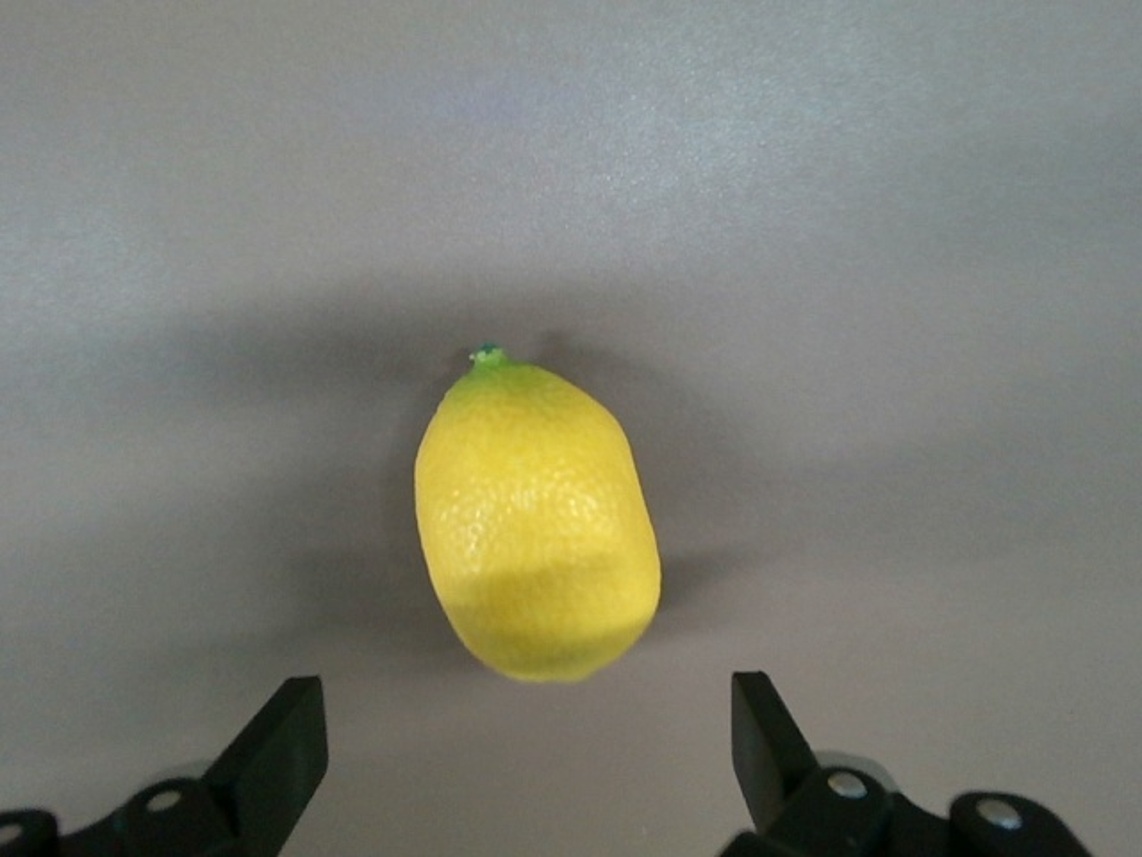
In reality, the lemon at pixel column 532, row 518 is 2 in wide.
